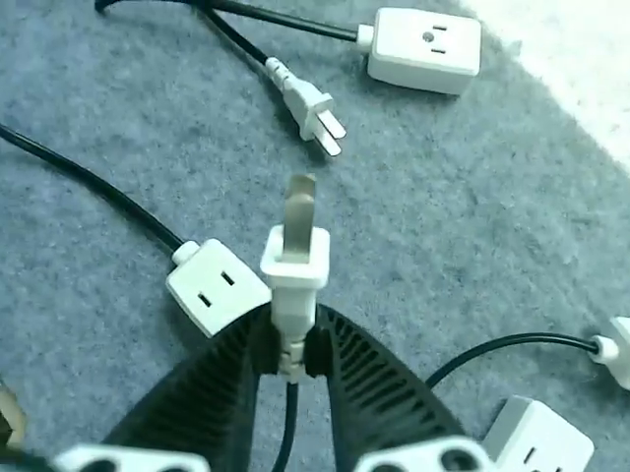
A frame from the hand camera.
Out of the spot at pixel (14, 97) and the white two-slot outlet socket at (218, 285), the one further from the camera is the spot at pixel (14, 97).
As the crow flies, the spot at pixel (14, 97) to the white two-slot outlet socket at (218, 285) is 0.134 meters.
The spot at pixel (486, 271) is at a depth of 0.201 meters.
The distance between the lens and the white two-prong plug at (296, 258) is 0.097 meters.
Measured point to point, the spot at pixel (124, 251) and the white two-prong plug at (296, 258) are 0.125 meters apart.
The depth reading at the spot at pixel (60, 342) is 0.182 meters.
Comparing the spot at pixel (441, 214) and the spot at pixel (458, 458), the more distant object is the spot at pixel (441, 214).
